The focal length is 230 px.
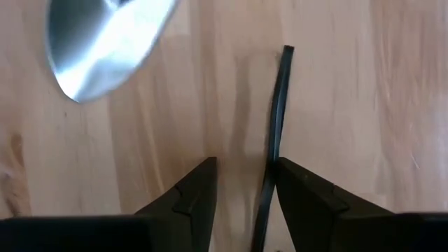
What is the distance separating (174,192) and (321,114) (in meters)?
0.077

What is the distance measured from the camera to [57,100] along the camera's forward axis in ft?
0.354

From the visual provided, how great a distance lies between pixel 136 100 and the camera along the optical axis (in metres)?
0.108

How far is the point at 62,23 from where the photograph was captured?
0.335 ft

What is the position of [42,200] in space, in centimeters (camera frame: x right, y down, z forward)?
(-9.1, 3.6, 10.9)

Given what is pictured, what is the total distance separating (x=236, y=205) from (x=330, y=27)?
0.097 metres

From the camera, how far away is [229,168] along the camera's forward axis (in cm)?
10.9

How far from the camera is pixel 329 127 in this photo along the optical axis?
4.27 inches

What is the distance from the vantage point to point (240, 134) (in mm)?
109

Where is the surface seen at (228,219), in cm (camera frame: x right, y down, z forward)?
(0.0, 4.6, 10.9)

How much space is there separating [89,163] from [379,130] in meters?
0.141

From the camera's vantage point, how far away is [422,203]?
4.30 inches

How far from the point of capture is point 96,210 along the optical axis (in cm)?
10.9

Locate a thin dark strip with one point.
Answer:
(274, 133)

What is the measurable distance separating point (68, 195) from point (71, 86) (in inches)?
2.06
